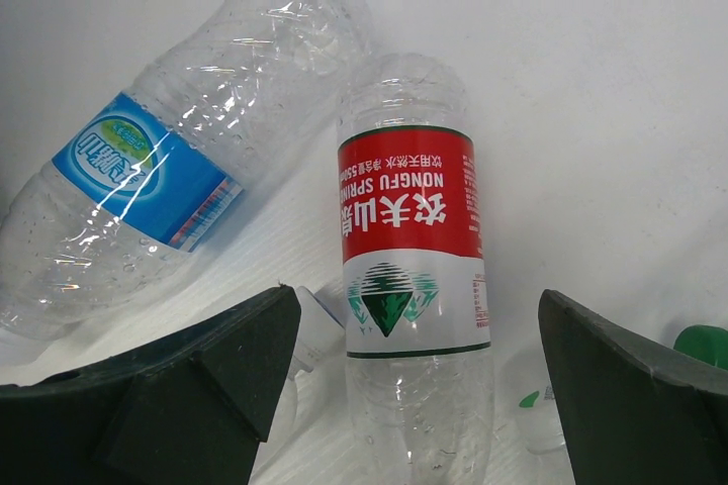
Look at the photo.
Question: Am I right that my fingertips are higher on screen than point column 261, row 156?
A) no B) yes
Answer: A) no

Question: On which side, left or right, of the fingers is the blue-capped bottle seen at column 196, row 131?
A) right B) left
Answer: B) left

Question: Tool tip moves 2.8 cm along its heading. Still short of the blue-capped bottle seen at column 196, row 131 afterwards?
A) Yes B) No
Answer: A) Yes

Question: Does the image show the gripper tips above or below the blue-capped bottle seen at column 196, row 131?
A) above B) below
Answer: B) below

